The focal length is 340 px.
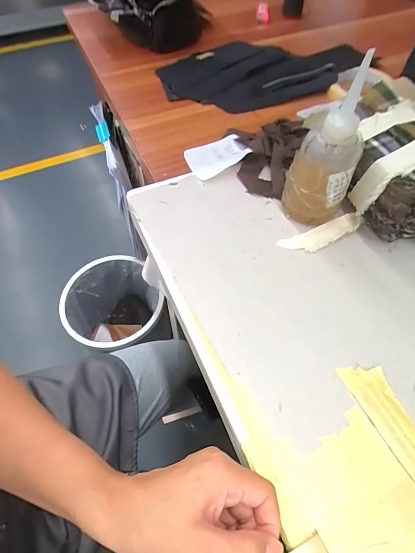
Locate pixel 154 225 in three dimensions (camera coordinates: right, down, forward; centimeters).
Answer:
(-6.1, -5.9, 39.0)

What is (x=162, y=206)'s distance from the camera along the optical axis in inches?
15.95

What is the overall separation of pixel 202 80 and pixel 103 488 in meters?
0.553

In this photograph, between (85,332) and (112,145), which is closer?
(112,145)

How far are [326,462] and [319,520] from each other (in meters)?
0.038

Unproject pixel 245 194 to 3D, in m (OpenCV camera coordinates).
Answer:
(0.047, -0.102, 0.418)

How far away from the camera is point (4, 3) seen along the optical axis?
1786 mm

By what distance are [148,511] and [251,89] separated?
56.8cm

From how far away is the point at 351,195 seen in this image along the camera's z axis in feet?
1.288

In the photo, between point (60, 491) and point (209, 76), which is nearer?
point (60, 491)

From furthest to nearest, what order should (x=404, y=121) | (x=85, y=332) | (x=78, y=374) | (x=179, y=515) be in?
(x=85, y=332) > (x=78, y=374) > (x=404, y=121) > (x=179, y=515)

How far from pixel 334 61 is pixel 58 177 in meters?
1.211

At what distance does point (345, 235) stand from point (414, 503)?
0.827ft

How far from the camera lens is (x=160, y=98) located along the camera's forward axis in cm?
53.0

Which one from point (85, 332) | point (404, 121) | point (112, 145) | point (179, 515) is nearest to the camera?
point (179, 515)

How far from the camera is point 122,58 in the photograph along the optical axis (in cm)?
59.6

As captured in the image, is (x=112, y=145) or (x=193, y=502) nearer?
(x=193, y=502)

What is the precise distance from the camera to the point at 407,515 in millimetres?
240

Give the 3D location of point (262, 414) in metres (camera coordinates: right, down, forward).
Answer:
(0.045, 0.114, 0.279)

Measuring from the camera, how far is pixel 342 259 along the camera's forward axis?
0.367 meters

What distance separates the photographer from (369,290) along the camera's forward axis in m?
0.345

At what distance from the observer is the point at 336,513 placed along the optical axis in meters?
0.243

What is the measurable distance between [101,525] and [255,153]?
1.339 feet
